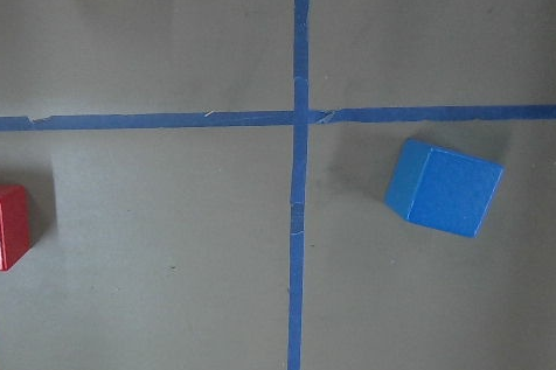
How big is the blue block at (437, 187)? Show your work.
Physical span ≈ 6.4 cm
Edges: (393, 175), (490, 203)
Apparent span = √((490 - 393)² + (203 - 175)²) = 101 px
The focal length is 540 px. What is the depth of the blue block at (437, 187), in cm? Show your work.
Depth = focal length × physical span / apparent span = 540 × 6.4 / 101 = 34.2 cm
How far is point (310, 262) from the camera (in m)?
0.408
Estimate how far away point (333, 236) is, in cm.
40.1
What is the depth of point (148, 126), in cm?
38.0
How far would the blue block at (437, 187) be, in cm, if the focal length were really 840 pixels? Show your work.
Depth = focal length × physical span / apparent span = 840 × 6.4 / 101 = 53.2 cm
